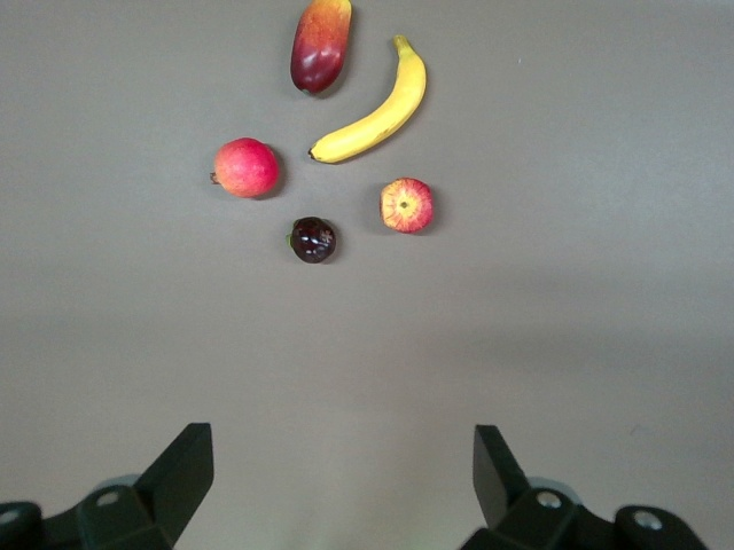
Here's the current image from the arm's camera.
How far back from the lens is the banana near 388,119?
0.554 metres.
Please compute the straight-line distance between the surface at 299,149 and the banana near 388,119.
0.131 metres.
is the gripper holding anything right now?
no, it's empty
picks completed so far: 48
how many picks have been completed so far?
48 picks have been completed so far.
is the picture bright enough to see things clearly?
yes, it's well lit
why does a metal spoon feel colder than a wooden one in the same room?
metal conducts heat away from your hand faster than wood does.
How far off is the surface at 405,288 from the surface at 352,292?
0.074 metres.
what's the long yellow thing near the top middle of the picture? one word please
banana
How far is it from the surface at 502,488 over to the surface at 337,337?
0.528 metres.
